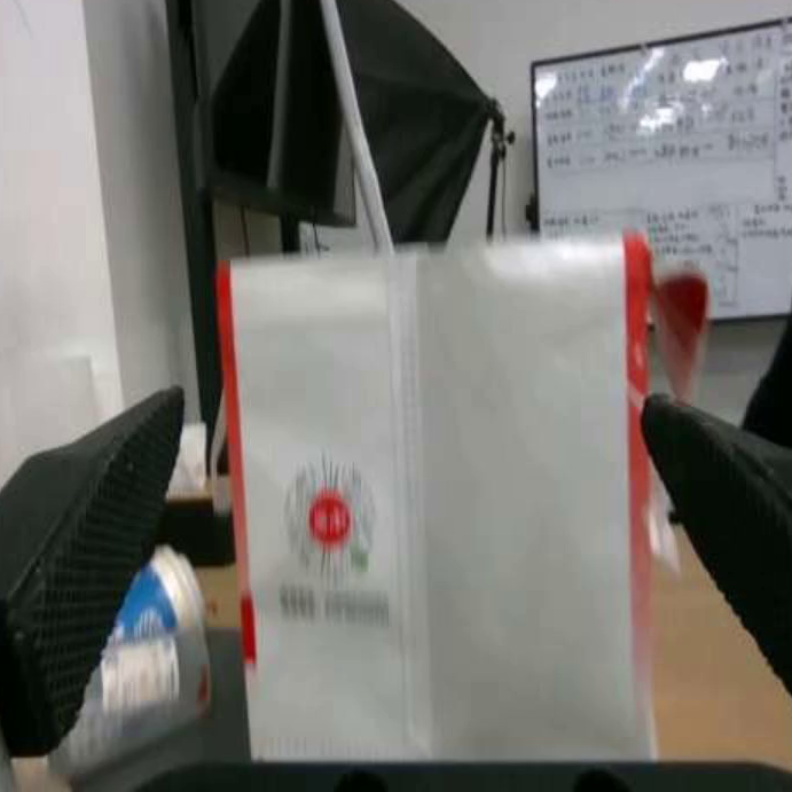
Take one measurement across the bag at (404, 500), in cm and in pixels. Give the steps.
Physical size ≈ 17.8 cm
Edges: (234, 502), (639, 498)
Size in pixels = √((639 - 234)² + (502 - 498)²) = 405 px
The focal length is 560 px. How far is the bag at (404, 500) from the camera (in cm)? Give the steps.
Distance = focal length · physical size / size in pixels = 560 · 17.8 / 405 = 24.6 cm
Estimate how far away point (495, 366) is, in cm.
22.0
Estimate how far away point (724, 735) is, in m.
0.393
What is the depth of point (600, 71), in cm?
223.5
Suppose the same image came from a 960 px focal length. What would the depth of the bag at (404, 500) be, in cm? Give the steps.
Distance = focal length · physical size / size in pixels = 960 · 17.8 / 405 = 42.2 cm
